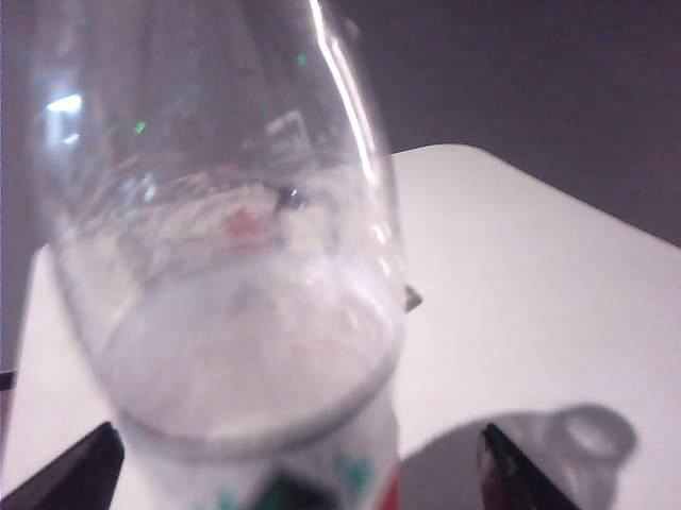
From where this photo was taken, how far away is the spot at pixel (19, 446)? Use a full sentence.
The spot at pixel (19, 446) appears at a camera distance of 0.246 m.
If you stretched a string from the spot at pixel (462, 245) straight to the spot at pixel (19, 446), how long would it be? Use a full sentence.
The distance of the spot at pixel (462, 245) from the spot at pixel (19, 446) is about 0.317 m.
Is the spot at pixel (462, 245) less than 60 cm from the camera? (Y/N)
Y
